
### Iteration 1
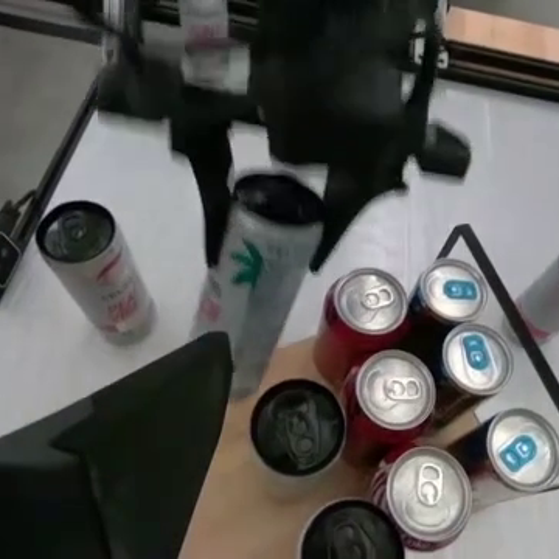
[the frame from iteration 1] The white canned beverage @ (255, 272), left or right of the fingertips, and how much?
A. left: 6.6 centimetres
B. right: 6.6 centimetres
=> A

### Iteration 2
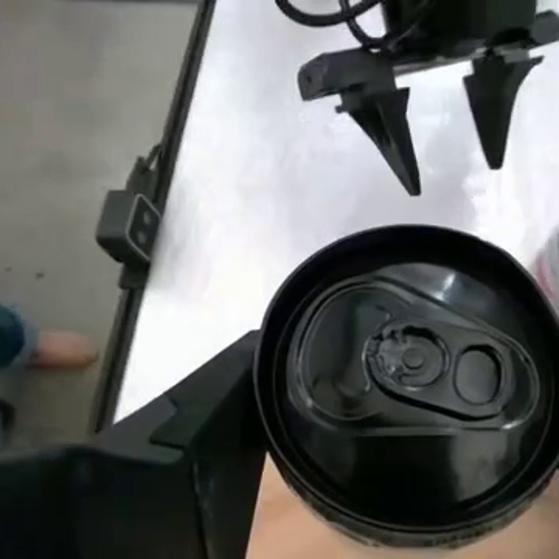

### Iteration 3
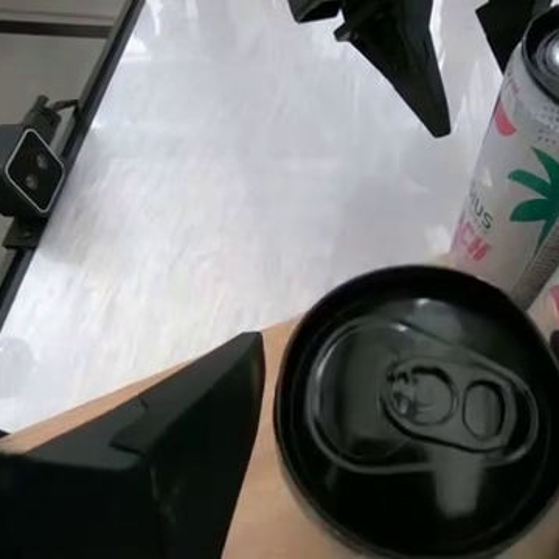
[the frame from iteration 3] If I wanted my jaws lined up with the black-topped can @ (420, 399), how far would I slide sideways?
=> right: 0.1 centimetres

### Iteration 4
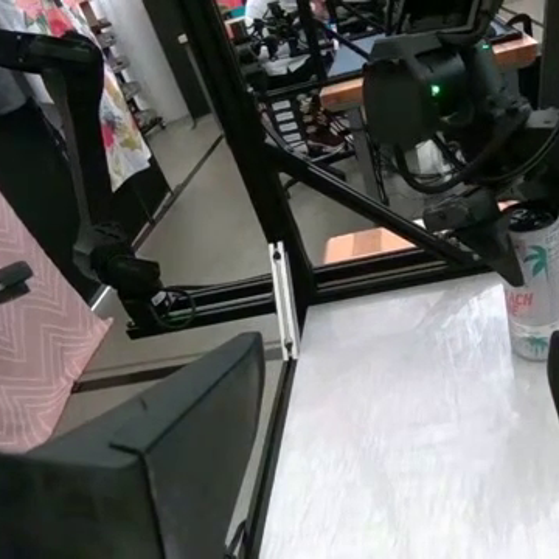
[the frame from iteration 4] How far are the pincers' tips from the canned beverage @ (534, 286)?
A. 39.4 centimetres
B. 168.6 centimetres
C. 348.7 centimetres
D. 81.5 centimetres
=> A
